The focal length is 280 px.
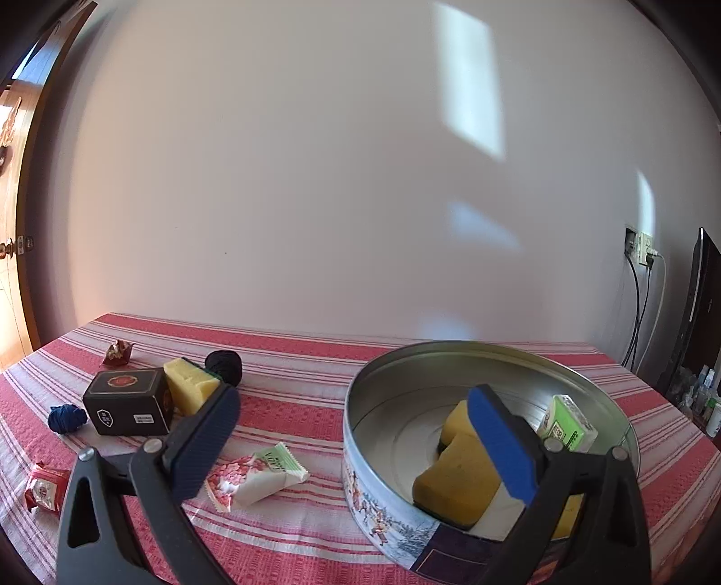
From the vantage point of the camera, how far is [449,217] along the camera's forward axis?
436 mm

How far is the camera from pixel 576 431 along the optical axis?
147 mm

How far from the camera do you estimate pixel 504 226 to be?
1.427ft

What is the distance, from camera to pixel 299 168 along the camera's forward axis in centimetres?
41.5

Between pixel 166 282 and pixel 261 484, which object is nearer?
pixel 261 484

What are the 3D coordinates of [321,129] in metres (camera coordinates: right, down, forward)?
(-0.057, -0.311, 0.393)

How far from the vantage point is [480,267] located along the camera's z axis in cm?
46.1

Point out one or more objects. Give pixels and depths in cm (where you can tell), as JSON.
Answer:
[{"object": "red packet", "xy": [45, 488]}, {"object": "yellow sponge", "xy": [190, 387], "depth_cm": 18.8}, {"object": "round metal tin", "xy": [361, 405], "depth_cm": 21.3}, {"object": "dark yarn ball", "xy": [223, 363], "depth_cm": 25.8}, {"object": "blue ball", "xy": [66, 418]}, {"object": "green packet", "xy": [568, 422], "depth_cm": 15.9}]

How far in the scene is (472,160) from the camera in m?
0.401

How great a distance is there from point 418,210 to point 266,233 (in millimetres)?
260

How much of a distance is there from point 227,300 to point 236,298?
20 millimetres

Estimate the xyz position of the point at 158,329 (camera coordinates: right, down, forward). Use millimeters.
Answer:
(-344, 29, 400)

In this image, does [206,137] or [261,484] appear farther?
[206,137]

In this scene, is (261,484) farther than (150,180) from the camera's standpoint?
No

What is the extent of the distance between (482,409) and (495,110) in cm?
53.8

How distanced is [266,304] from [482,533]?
1.509ft

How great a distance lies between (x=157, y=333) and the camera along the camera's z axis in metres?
0.386

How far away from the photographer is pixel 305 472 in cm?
16.7
